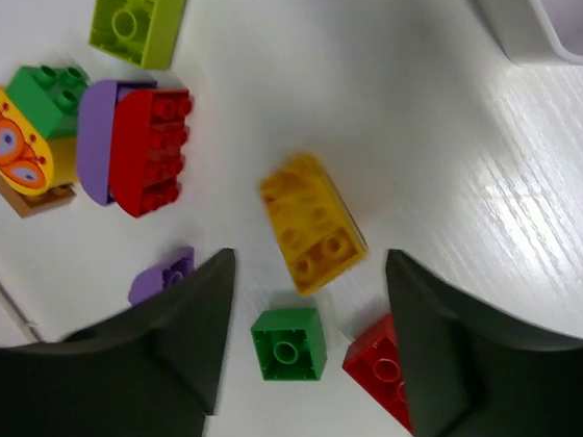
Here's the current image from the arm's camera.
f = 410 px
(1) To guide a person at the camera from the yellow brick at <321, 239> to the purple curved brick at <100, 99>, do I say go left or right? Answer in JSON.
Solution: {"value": "left"}
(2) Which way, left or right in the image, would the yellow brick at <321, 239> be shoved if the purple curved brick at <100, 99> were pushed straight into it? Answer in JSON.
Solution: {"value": "right"}
